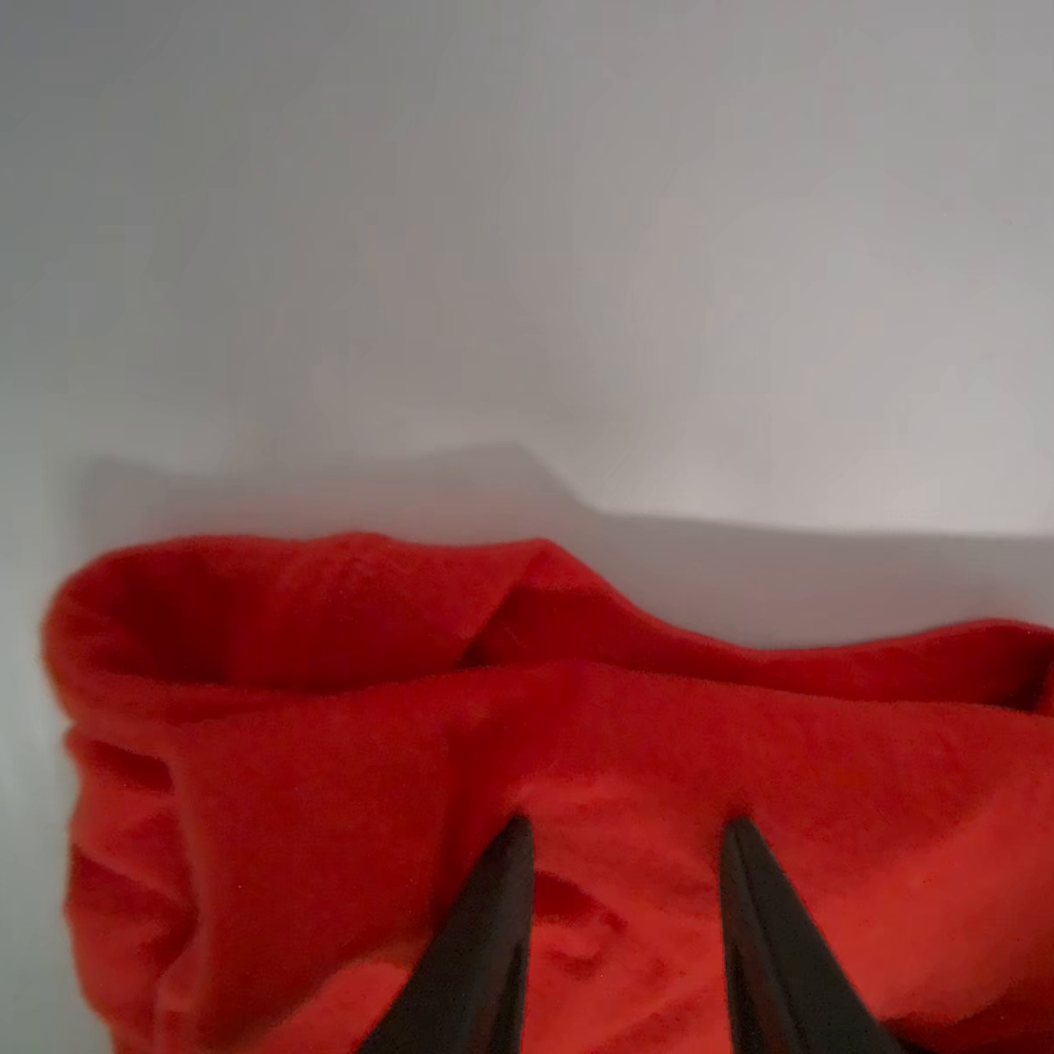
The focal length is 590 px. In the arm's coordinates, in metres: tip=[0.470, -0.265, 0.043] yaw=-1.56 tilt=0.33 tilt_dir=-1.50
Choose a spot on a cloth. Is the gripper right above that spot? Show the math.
Cloth: at (324, 704)
Where the gripper would land: (600, 836)
Error right in the image ≈ -0.038 m
Error up in the image ≈ 0.028 m
Image right, in the arm's axes = (cos(yaw), sin(yaw)) = (cos(-1.56), sin(-1.56)) = (0.011, -1.000)
Image up, in the arm's axes = (-sin(yaw), cos(yaw)) = (1.000, 0.011)
Move = error right × image right + error up × image up = -0.038 × (0.011, -1.000) + 0.028 × (1.000, 0.011) = (0.028, 0.038) m
Goal = tip + move = (0.470, -0.265) + (0.028, 0.038) = (0.498, -0.227) m
Distance to move = √(0.028² + 0.038²) = 0.047 m
Lined up (within 0.02 m)? 0.047 ≥ 0.02, so no
